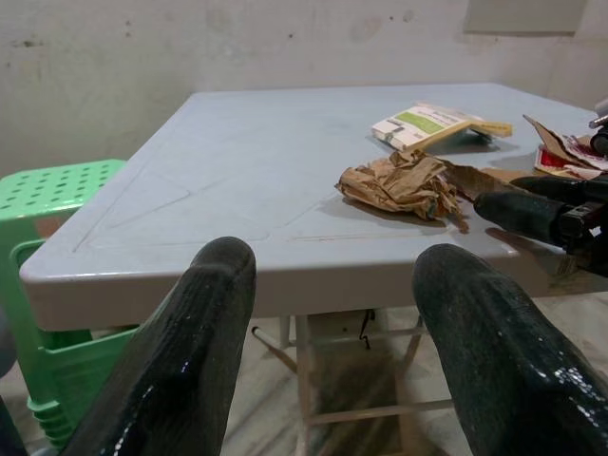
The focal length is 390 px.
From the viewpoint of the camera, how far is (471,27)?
35.77 inches

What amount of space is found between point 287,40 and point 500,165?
63.4 cm

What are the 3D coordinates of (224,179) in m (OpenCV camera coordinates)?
(-0.085, -0.049, 0.387)

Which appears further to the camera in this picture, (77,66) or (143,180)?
(77,66)

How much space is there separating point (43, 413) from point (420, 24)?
117.2cm

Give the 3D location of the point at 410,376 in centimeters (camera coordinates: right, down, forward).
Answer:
(24.7, 36.1, 93.7)

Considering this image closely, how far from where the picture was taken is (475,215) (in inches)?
12.38

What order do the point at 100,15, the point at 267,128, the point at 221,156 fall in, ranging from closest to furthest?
the point at 221,156 < the point at 267,128 < the point at 100,15

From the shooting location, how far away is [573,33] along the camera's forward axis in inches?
37.20

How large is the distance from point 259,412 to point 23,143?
827mm

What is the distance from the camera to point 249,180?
0.384 metres

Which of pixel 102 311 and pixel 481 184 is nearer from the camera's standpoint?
pixel 102 311

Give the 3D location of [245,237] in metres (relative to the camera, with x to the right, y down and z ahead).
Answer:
(-0.047, 0.006, 0.283)

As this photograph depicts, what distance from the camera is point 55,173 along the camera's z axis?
79.2 cm

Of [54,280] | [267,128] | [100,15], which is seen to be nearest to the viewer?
[54,280]

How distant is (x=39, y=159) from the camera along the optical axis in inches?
35.53

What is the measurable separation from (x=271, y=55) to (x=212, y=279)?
909 mm

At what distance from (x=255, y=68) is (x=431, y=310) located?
0.900m

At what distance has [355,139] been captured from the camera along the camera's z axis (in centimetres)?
51.6

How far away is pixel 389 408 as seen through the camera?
85.2 cm

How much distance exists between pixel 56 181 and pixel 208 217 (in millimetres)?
614

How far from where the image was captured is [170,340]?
0.061m
